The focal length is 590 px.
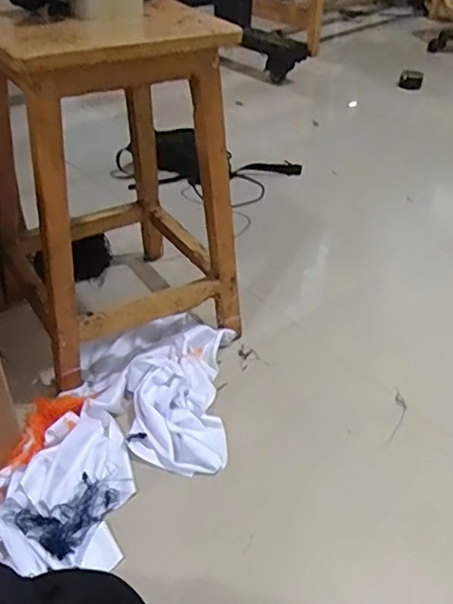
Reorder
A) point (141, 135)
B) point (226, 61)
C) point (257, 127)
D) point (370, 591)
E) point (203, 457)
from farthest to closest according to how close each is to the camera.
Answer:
point (226, 61) > point (257, 127) > point (141, 135) > point (203, 457) > point (370, 591)

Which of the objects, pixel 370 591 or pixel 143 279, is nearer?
pixel 370 591

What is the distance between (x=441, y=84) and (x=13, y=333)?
176.6 cm

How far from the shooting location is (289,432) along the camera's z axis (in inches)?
34.50

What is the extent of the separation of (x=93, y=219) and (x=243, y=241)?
0.350 meters

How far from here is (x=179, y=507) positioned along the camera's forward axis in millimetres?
765

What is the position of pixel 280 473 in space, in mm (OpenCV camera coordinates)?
(76, 241, 819)

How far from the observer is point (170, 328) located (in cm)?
102.8

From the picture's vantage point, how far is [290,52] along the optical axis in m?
2.132

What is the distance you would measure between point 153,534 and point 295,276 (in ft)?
2.100

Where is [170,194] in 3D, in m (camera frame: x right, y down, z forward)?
(-0.139, -0.265, 1.458)

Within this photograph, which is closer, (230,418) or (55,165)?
(55,165)

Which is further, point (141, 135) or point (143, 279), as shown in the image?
point (143, 279)

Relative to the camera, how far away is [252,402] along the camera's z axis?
3.025 ft

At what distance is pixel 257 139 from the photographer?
204.0 centimetres

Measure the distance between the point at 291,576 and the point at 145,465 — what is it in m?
0.244

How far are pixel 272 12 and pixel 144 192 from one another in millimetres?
1632

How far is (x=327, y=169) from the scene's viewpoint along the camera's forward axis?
1552mm

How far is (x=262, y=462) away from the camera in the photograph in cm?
83.0

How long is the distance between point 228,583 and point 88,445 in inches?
10.72

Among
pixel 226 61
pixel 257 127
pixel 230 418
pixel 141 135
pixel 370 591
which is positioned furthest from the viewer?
pixel 226 61

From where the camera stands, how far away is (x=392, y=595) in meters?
0.699

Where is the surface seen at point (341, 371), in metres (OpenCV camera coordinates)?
(0.191, 0.117, 0.979)
